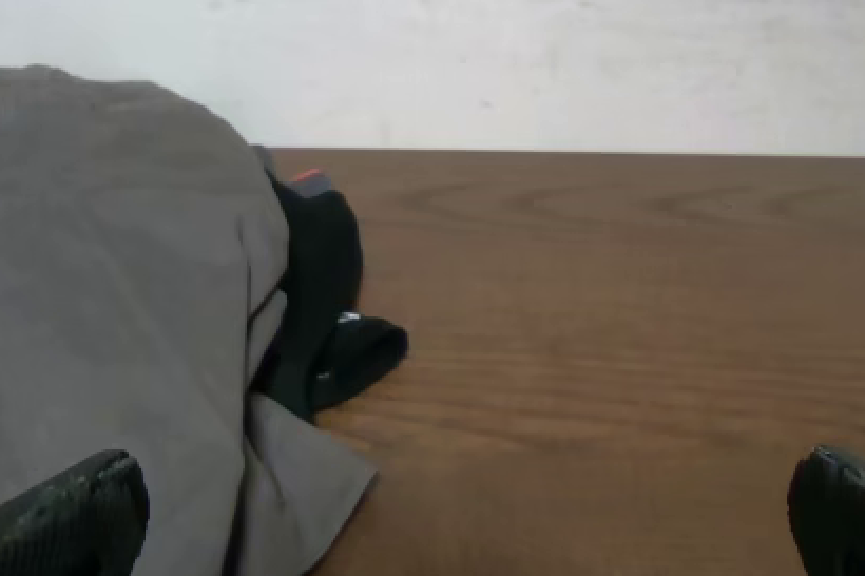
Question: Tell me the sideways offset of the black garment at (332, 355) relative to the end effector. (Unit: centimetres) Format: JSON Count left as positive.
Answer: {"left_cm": 7.1}

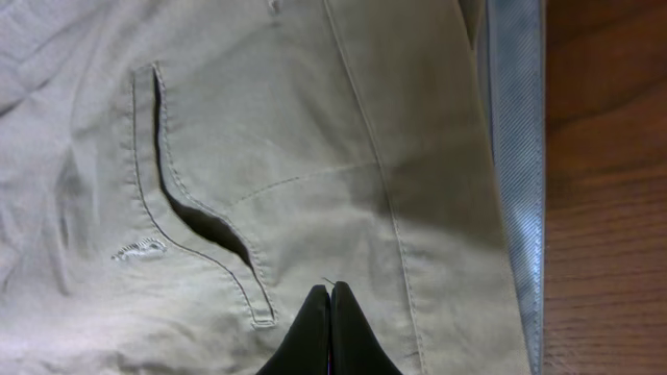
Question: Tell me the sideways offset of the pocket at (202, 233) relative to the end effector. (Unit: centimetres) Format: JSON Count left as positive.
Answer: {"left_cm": 6.0}

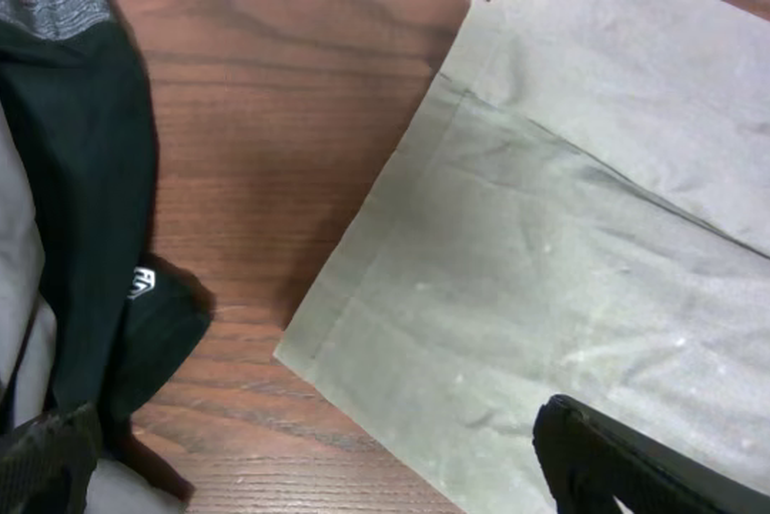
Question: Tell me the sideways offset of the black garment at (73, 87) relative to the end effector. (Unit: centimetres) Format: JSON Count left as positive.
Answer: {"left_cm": 12.7}

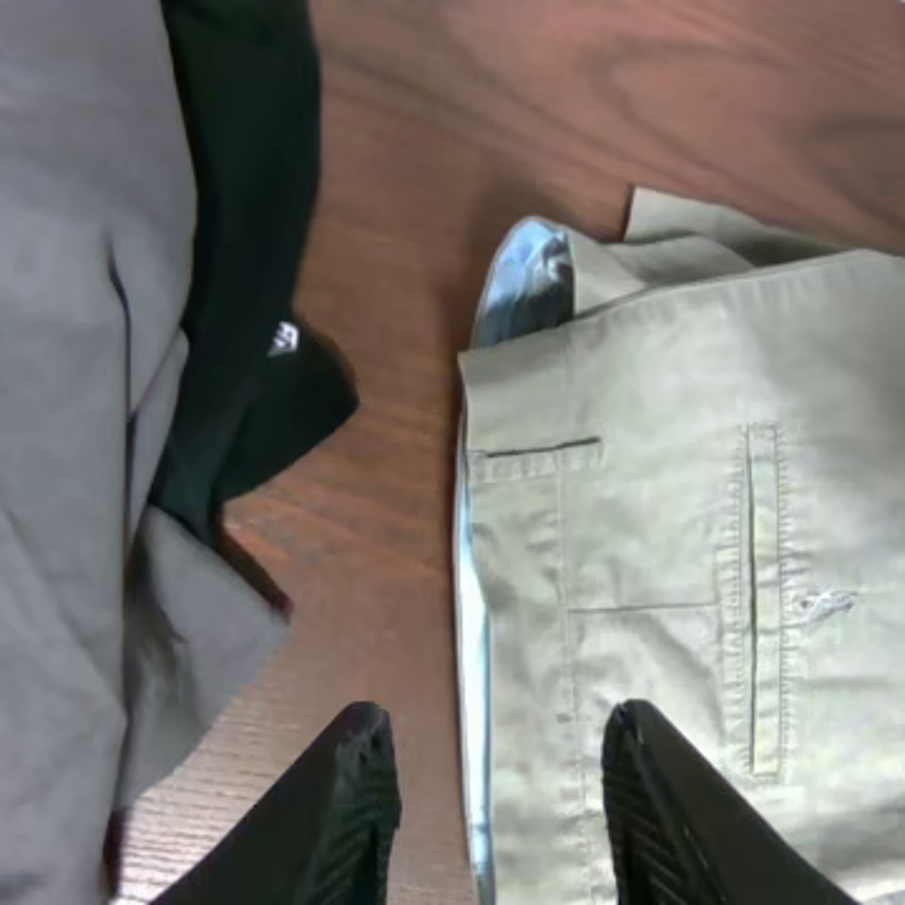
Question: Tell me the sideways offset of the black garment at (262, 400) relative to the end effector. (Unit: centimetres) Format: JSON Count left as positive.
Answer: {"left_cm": 8.9}

